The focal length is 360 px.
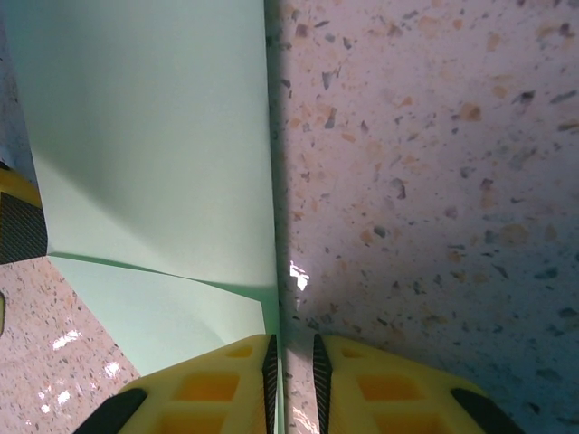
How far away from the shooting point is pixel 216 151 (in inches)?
3.86

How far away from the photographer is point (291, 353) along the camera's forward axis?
9.9 centimetres

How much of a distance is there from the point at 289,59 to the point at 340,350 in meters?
0.07

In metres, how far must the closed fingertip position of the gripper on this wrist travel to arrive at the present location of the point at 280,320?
0.01

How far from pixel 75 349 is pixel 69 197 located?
74 millimetres

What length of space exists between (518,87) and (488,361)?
0.05 meters

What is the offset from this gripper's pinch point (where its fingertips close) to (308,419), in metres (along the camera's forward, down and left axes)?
(0.008, 0.022, -0.004)

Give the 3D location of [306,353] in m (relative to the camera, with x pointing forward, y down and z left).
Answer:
(0.097, 0.037, -0.004)

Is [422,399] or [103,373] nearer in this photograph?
[422,399]

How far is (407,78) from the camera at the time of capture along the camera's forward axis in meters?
0.07

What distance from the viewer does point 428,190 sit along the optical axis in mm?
73

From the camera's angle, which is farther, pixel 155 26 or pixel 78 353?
pixel 78 353

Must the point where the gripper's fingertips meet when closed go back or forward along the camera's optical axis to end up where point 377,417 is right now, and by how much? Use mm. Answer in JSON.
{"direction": "back", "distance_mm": 37}

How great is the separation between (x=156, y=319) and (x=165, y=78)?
82 mm

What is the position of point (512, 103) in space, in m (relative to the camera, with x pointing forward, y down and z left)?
(0.063, -0.021, -0.040)

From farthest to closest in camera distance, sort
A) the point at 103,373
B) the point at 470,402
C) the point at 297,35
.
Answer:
the point at 103,373, the point at 297,35, the point at 470,402

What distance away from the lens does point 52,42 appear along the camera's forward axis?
5.01 inches

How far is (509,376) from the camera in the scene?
0.236 feet

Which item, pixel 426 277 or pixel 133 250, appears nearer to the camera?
pixel 426 277

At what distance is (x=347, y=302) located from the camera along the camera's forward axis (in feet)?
0.29

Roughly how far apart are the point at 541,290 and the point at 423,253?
0.02 meters

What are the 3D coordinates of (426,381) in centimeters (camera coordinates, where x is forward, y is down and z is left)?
(6.5, 3.0, -2.5)

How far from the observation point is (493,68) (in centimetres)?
6.3

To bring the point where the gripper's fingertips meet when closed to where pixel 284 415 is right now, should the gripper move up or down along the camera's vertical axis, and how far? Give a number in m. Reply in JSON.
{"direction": "down", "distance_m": 0.024}

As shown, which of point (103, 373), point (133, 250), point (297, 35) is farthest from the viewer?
point (103, 373)

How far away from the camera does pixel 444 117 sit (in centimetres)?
6.9

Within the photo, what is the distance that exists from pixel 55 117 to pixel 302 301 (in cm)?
11.9
